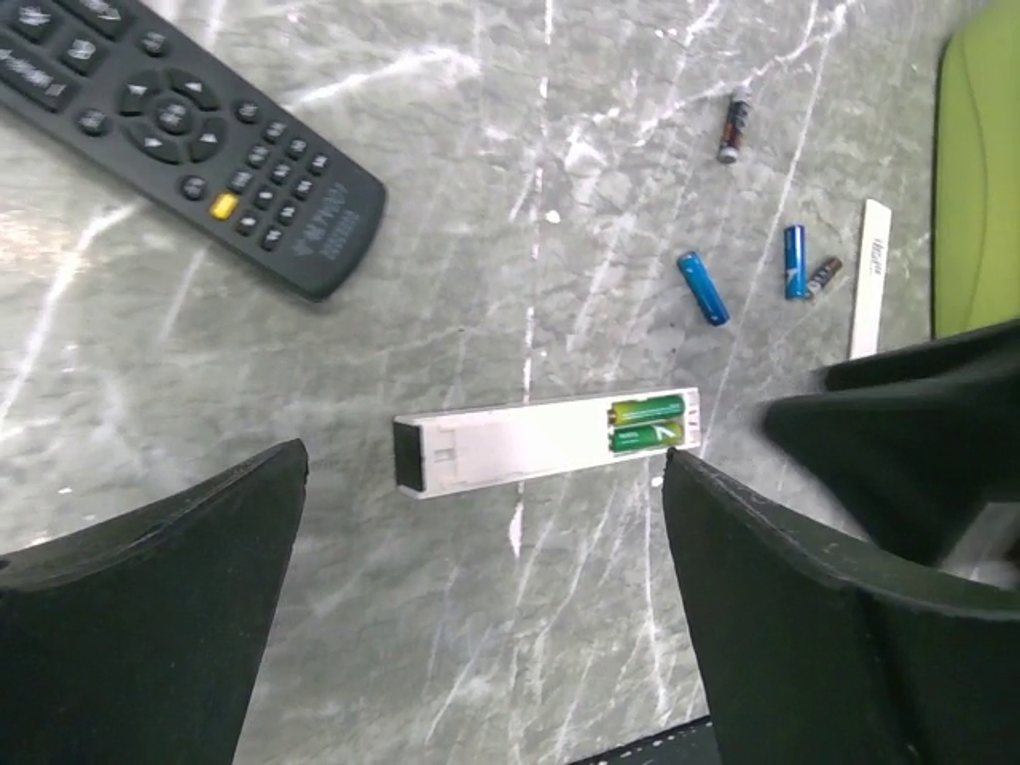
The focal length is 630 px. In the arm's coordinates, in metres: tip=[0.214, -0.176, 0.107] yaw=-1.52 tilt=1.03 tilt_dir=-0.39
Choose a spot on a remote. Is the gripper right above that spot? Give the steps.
Remote: pixel (104, 75)
Where the gripper would land: (339, 434)
Offset right in the image ≈ -0.076 m
Offset up in the image ≈ 0.102 m
Image right, in the arm's axes = (cos(yaw), sin(yaw)) = (cos(-1.52), sin(-1.52)) = (0.051, -0.999)
Image up, in the arm's axes = (-sin(yaw), cos(yaw)) = (0.999, 0.051)
Move = offset right · image right + offset up · image up = -0.076 · (0.051, -0.999) + 0.102 · (0.999, 0.051) = (0.098, 0.081) m
New position = tip + move = (0.214, -0.176) + (0.098, 0.081) = (0.312, -0.095) m
Length of the move = √(0.098² + 0.081²) = 0.127 m
Lined up (within 0.02 m)? 0.127 ≥ 0.02, so no
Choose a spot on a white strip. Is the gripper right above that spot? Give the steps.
White strip: pixel (877, 227)
Where the gripper would land: (339, 434)
Offset right in the image ≈ 0.375 m
Offset up in the image ≈ 0.135 m
Image right, in the arm's axes = (cos(yaw), sin(yaw)) = (cos(-1.52), sin(-1.52)) = (0.051, -0.999)
Image up, in the arm's axes = (-sin(yaw), cos(yaw)) = (0.999, 0.051)
Move = offset right · image right + offset up · image up = 0.375 · (0.051, -0.999) + 0.135 · (0.999, 0.051) = (0.154, -0.368) m
New position = tip + move = (0.214, -0.176) + (0.154, -0.368) = (0.368, -0.544) m
Length of the move = √(0.154² + (-0.368)²) = 0.399 m
Lined up (within 0.02 m)? 0.399 ≥ 0.02, so no
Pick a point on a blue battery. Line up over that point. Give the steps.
Blue battery: pixel (689, 263)
Where the gripper would land: (339, 434)
Offset right in the image ≈ 0.176 m
Offset up in the image ≈ 0.083 m
Image right, in the arm's axes = (cos(yaw), sin(yaw)) = (cos(-1.52), sin(-1.52)) = (0.051, -0.999)
Image up, in the arm's axes = (-sin(yaw), cos(yaw)) = (0.999, 0.051)
Move = offset right · image right + offset up · image up = 0.176 · (0.051, -0.999) + 0.083 · (0.999, 0.051) = (0.092, -0.172) m
New position = tip + move = (0.214, -0.176) + (0.092, -0.172) = (0.306, -0.348) m
Length of the move = √(0.092² + (-0.172)²) = 0.195 m
Lined up to begin with (within 0.02 m)? 0.195 ≥ 0.02, so no
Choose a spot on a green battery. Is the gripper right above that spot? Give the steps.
Green battery: pixel (666, 407)
Where the gripper would land: (339, 434)
Offset right in the image ≈ 0.145 m
Offset up in the image ≈ 0.011 m
Image right, in the arm's axes = (cos(yaw), sin(yaw)) = (cos(-1.52), sin(-1.52)) = (0.051, -0.999)
Image up, in the arm's axes = (-sin(yaw), cos(yaw)) = (0.999, 0.051)
Move = offset right · image right + offset up · image up = 0.145 · (0.051, -0.999) + 0.011 · (0.999, 0.051) = (0.018, -0.144) m
New position = tip + move = (0.214, -0.176) + (0.018, -0.144) = (0.232, -0.320) m
Length of the move = √(0.018² + (-0.144)²) = 0.145 m
Lined up (within 0.02 m)? 0.145 ≥ 0.02, so no
